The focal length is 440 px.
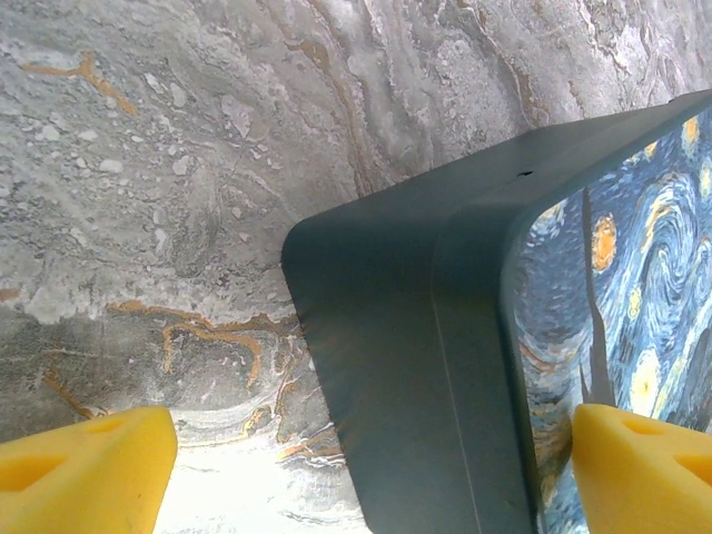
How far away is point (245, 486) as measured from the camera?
0.127 metres

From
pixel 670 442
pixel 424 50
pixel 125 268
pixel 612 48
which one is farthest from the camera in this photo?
pixel 612 48

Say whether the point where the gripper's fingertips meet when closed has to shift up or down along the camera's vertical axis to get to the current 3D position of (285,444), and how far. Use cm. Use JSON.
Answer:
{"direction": "down", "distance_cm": 2.0}

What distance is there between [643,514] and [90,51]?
0.137 metres

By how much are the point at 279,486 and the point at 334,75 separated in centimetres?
12.9

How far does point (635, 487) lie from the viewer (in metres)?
0.070

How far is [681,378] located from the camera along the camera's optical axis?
139 mm

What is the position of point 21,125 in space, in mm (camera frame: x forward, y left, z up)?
(88, 69, 29)

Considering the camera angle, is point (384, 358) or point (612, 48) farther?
point (612, 48)

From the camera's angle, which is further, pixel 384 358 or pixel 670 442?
pixel 384 358

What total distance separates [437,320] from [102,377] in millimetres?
78

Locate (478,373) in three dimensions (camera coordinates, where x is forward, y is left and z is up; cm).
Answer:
(7.9, -2.1, -1.9)

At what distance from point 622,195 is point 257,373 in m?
0.105

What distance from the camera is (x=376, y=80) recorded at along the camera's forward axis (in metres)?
0.148

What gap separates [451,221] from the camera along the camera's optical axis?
0.082m

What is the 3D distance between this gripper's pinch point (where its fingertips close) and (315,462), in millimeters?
60

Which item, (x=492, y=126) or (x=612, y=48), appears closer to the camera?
(x=492, y=126)

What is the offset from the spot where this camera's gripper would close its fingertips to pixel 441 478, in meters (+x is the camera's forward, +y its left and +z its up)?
(0.012, -0.018, -0.016)

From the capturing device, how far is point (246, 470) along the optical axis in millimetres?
127

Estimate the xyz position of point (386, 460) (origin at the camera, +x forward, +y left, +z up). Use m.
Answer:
(0.125, -0.007, -0.055)

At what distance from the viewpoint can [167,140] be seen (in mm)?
106

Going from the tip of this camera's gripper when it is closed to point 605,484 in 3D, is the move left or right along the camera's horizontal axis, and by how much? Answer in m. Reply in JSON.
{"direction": "right", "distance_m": 0.043}

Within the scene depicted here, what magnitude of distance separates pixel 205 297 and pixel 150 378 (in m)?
0.024

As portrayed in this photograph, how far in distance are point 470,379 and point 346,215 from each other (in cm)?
5.5

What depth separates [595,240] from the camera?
91 millimetres

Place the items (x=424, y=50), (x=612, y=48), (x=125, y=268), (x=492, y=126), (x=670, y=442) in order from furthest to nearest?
(x=612, y=48) > (x=492, y=126) > (x=424, y=50) > (x=125, y=268) > (x=670, y=442)

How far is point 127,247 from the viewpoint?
102mm
